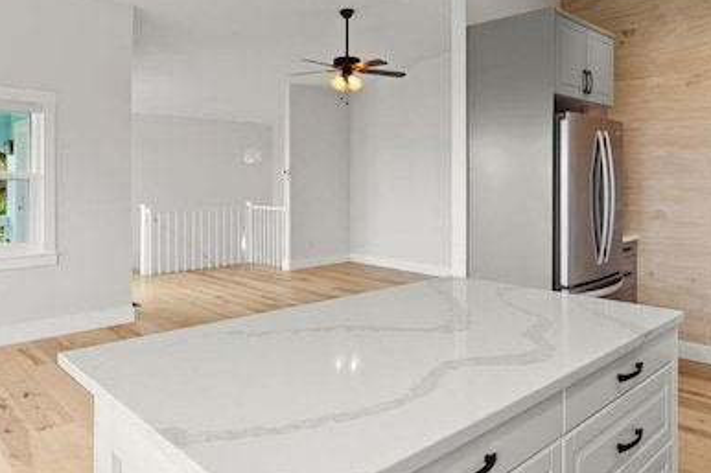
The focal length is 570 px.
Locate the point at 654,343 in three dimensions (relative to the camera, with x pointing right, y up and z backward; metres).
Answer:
(0.87, -0.31, -1.66)

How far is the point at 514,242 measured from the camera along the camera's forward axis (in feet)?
11.6

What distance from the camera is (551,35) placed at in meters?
3.25

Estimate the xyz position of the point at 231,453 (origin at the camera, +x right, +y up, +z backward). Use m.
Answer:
(-0.19, -0.33, -0.91)

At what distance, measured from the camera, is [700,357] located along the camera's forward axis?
13.3 feet

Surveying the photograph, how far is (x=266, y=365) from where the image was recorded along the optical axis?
4.37 ft

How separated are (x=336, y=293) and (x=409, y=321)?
4717 millimetres

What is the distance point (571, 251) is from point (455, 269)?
0.79m

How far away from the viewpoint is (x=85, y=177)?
4.62 m

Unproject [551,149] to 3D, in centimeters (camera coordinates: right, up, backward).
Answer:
(116, 52, -331)

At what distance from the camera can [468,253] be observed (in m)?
3.81

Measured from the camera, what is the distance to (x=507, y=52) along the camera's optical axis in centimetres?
346

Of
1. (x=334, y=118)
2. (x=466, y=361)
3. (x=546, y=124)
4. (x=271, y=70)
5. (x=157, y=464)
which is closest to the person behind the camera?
(x=157, y=464)

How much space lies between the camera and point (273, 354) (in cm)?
141

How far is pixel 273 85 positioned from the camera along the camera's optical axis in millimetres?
7826

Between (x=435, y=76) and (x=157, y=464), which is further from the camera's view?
(x=435, y=76)

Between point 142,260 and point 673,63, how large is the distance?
6.73m

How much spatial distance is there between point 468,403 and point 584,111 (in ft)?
10.7

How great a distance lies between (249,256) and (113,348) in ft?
24.9

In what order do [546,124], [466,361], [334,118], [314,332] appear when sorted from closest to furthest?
[466,361]
[314,332]
[546,124]
[334,118]

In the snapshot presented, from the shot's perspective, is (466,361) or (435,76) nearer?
(466,361)

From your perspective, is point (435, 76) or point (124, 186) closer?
point (124, 186)

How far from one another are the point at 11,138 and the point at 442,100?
15.7ft
